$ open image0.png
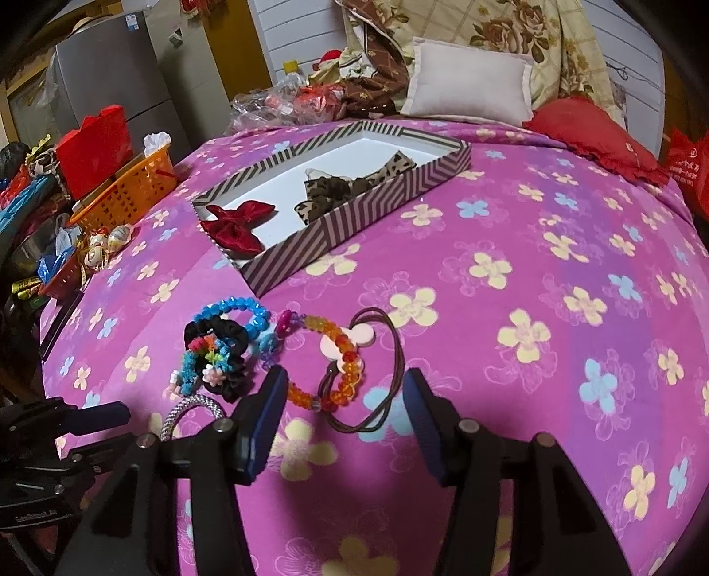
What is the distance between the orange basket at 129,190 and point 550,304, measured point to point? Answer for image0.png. Approximately 74.7cm
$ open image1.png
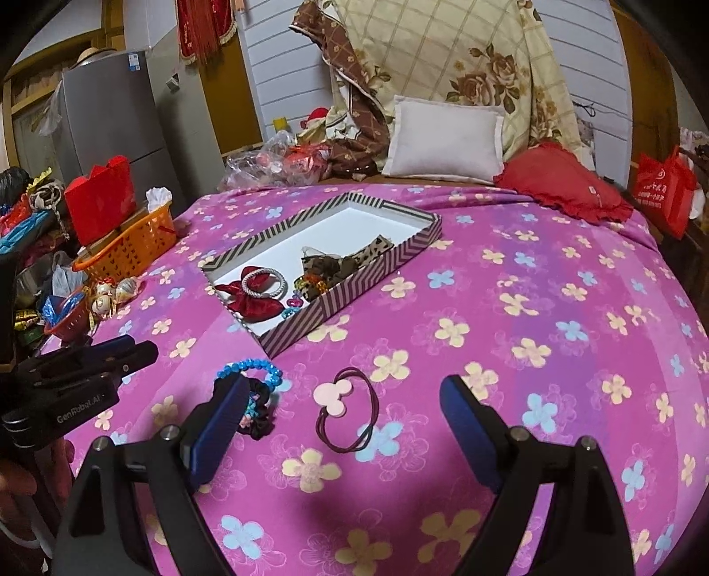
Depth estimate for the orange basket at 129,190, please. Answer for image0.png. Approximately 43.9cm
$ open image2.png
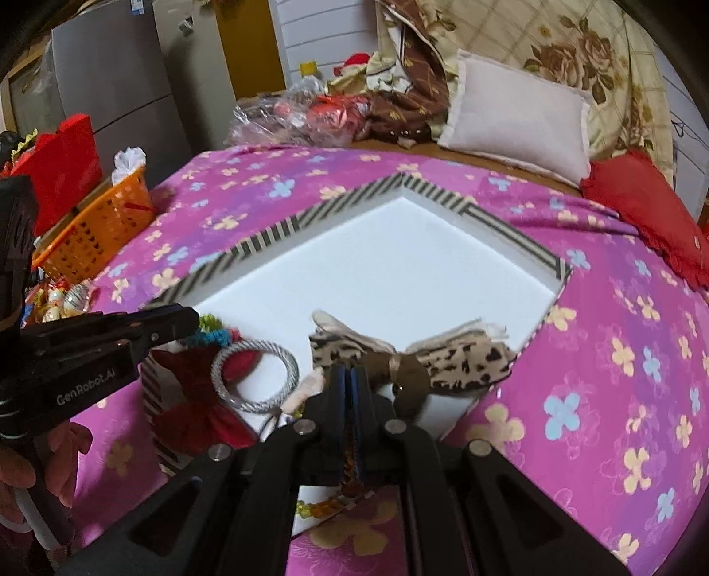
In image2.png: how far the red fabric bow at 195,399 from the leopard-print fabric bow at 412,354 Approximately 14.4cm
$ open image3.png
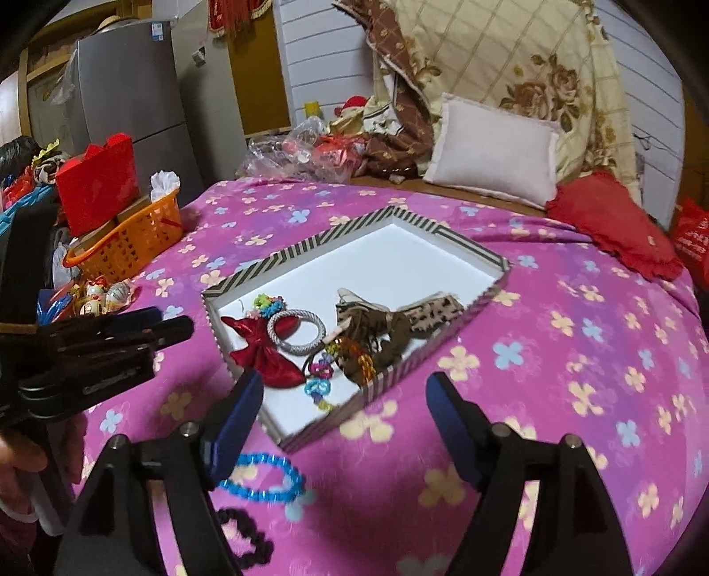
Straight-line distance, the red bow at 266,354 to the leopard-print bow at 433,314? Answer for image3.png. Approximately 16.4cm
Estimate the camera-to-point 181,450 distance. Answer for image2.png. Approximately 12.7cm
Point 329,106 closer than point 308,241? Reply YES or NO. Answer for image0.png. NO
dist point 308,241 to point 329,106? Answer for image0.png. Approximately 78.3cm
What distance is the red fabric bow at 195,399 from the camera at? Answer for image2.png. Approximately 15.5cm
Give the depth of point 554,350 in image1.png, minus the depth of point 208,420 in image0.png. 5.9cm
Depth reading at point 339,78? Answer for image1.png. Approximately 72.6cm
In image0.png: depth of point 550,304 Approximately 16.1cm
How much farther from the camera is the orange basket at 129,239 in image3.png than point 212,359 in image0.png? 25.3cm
